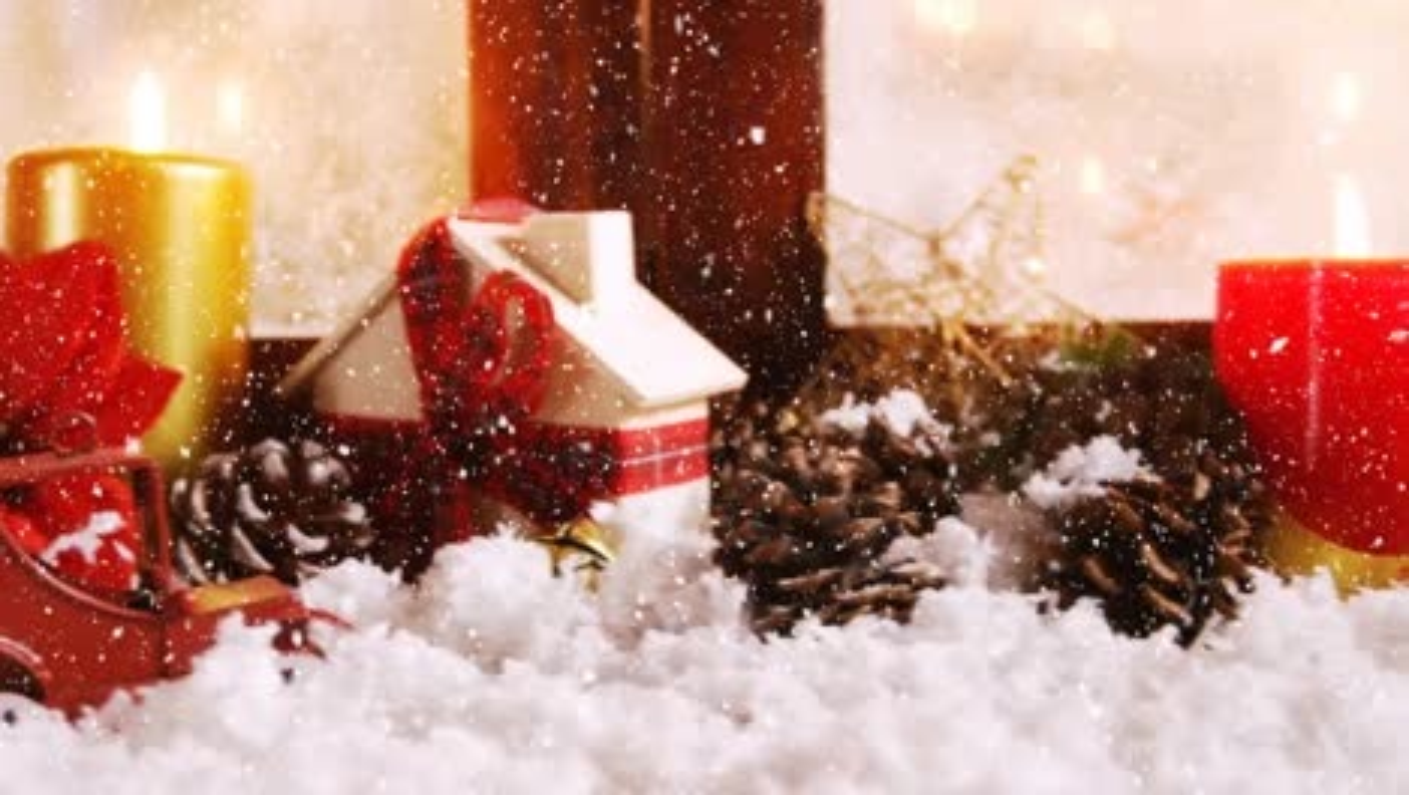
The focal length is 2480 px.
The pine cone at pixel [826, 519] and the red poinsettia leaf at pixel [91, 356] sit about 18 cm from each other.
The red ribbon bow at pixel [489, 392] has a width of 4 cm.
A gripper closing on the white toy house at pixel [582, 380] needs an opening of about 10 cm.
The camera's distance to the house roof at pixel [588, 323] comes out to 65 cm.
